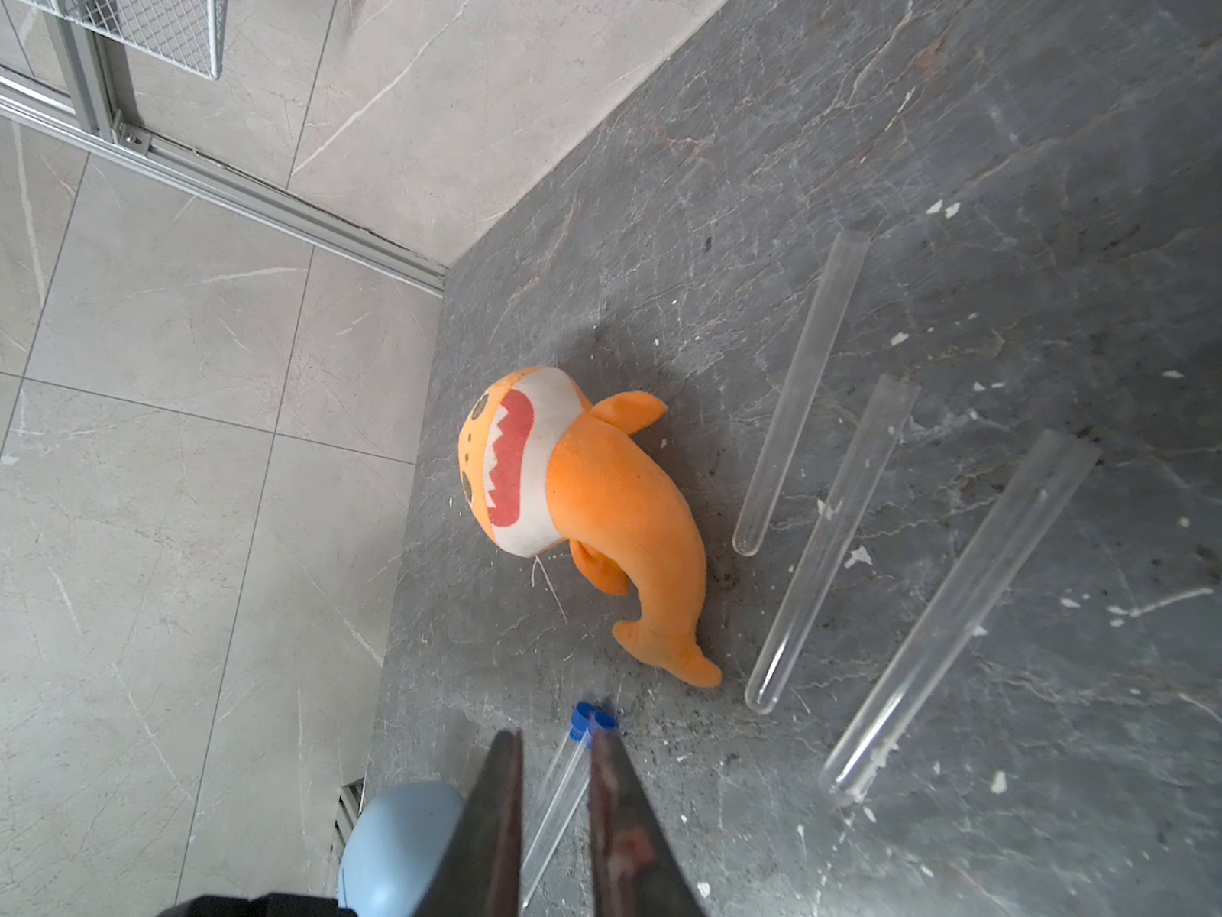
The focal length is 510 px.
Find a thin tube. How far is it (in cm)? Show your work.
Pixel: (890, 403)
Edge pixels: (753, 711), (900, 381)
Apparent span = sqrt((900 - 753)^2 + (711 - 381)^2) = 361 px
Physical span ≈ 15.2 cm
Distance from the camera = focal length * physical span / apparent span = 510 * 15.2 / 361 = 21.5 cm
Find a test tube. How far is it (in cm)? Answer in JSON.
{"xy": [850, 246], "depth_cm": 24.3}
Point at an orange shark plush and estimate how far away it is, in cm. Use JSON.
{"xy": [560, 479], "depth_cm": 29.1}
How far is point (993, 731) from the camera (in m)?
0.173
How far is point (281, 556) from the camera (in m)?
0.680
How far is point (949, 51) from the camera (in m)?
0.222
